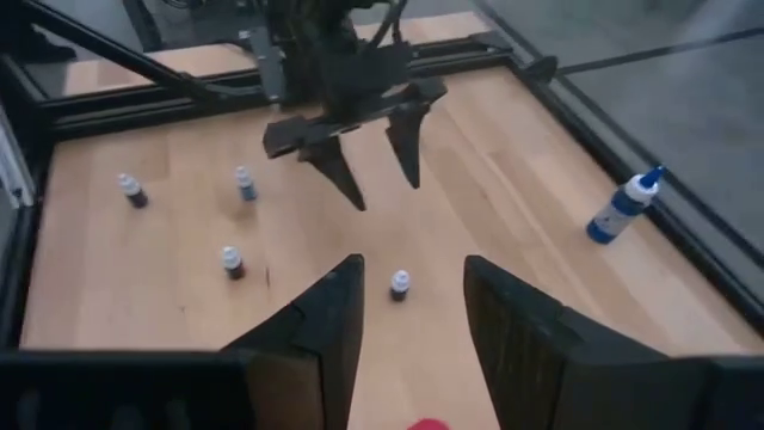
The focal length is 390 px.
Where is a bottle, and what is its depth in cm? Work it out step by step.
Pixel: (633, 197)
Edge pixels: (592, 238), (663, 167)
Apparent size = √((663 − 592)² + (238 − 167)²) = 100 px
Real size ≈ 11.3 cm
Depth = focal length × real size / apparent size = 390 × 11.3 / 100 = 44.1 cm
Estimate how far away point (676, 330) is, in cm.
41.1
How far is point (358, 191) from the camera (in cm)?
35.9
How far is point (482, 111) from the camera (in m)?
0.617
